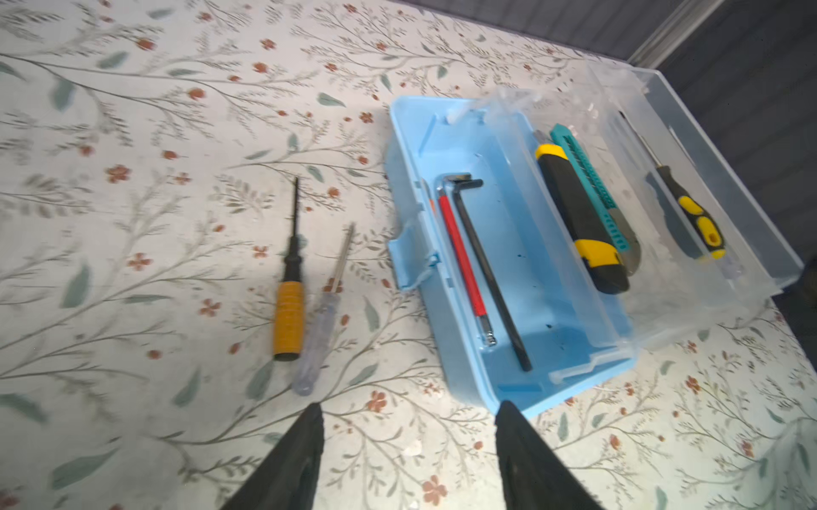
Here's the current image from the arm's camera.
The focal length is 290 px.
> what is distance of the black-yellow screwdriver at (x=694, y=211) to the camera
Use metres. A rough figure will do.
0.23 metres
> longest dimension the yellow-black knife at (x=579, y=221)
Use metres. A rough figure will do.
0.16 metres
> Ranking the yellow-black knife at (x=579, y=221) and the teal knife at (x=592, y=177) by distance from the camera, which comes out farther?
the teal knife
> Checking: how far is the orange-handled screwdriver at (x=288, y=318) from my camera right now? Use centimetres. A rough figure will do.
21 centimetres
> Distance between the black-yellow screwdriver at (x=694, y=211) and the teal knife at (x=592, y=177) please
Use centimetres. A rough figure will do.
8 centimetres
